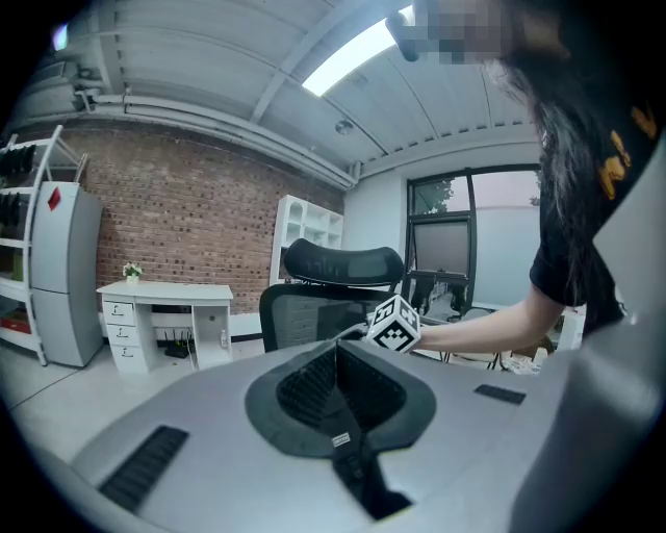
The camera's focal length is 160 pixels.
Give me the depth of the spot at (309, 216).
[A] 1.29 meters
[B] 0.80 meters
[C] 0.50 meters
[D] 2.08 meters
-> D
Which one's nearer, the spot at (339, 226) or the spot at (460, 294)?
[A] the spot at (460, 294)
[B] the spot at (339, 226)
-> A
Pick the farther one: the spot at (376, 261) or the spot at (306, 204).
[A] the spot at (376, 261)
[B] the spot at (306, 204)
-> B
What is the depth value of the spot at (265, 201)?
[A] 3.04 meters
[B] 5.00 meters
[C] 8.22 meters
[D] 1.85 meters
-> D
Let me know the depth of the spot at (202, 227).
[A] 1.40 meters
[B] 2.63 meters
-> A
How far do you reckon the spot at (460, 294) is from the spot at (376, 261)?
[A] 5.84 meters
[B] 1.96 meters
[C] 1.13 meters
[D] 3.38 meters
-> B
